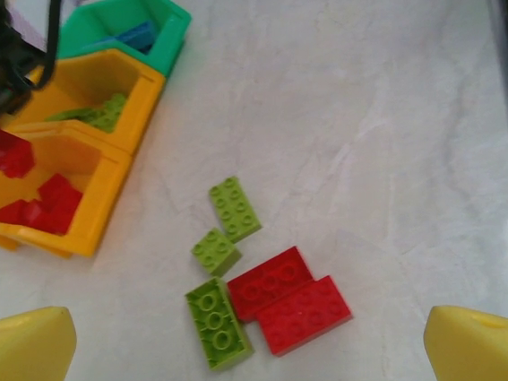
The vertical direction in the picture that takes the blue brick @ (137, 38) to the long lime green brick @ (219, 324) is down.
Horizontal move in the image needed to bring the long lime green brick @ (219, 324) to the blue brick @ (137, 38): left.
toward the blue brick @ (137, 38), the camera-relative depth direction for the long lime green brick @ (219, 324): farther
